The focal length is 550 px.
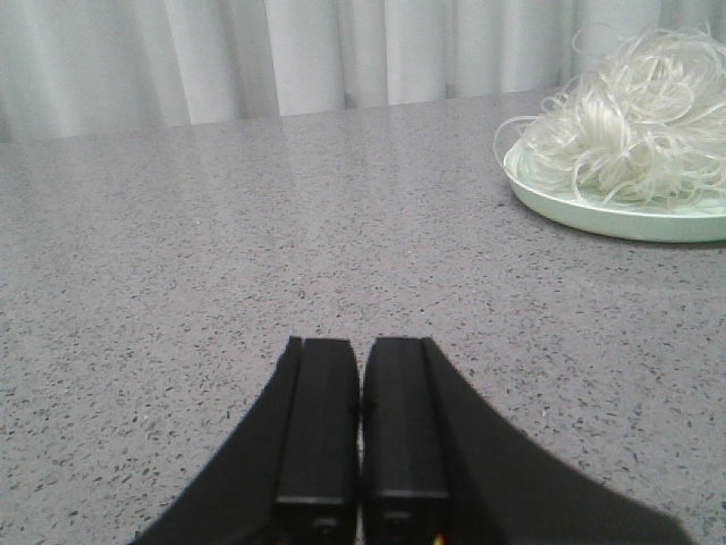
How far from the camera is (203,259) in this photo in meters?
0.344

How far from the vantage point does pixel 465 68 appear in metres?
0.704

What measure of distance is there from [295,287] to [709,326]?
0.194 m

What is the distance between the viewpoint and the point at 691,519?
15.9 cm

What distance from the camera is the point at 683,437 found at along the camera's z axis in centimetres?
18.5

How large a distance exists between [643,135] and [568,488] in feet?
0.977

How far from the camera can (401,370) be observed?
0.104 m

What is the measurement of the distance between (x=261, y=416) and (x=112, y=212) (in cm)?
39.7

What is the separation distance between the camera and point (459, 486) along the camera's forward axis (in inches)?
2.86

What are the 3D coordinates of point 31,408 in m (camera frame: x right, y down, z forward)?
(-0.139, 0.067, 0.234)

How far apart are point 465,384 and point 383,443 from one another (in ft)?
0.060

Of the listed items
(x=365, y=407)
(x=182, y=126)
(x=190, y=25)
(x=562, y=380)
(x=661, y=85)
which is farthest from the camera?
(x=182, y=126)

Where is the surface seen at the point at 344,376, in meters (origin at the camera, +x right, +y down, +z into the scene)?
(-0.004, 0.023, 0.100)

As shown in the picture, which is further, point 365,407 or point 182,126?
point 182,126

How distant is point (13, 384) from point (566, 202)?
0.294 m

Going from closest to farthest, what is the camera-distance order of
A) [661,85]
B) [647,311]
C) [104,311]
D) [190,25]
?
[647,311]
[104,311]
[661,85]
[190,25]

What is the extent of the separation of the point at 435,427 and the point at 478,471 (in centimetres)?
1.9

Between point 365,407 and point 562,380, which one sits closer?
point 365,407

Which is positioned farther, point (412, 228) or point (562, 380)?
point (412, 228)

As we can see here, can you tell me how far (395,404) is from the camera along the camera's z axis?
9.3cm

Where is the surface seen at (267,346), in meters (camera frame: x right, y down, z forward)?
(-0.044, 0.046, 0.255)

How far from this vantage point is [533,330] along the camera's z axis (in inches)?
9.67

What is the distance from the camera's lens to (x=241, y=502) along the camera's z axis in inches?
2.63
